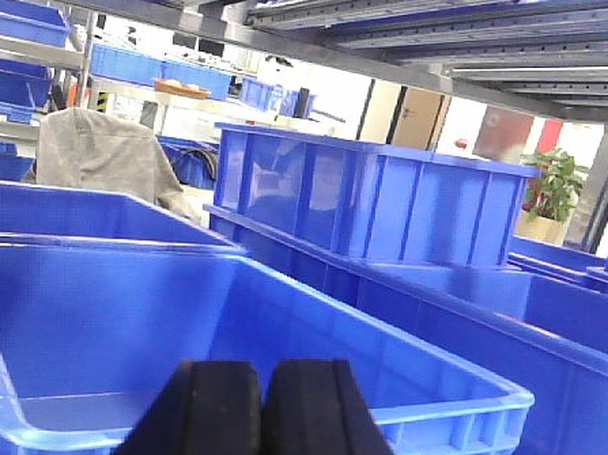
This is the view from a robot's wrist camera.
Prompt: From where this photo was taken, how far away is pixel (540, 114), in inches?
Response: Looks like 61 inches.

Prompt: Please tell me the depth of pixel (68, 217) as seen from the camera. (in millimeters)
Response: Around 998 millimeters.

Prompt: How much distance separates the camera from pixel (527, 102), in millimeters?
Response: Roughly 1473 millimeters.

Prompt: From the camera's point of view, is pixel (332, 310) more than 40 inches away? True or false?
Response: false

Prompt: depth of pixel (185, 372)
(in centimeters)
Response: It's roughly 11 centimeters from the lens.

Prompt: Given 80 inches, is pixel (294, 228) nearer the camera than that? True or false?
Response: true

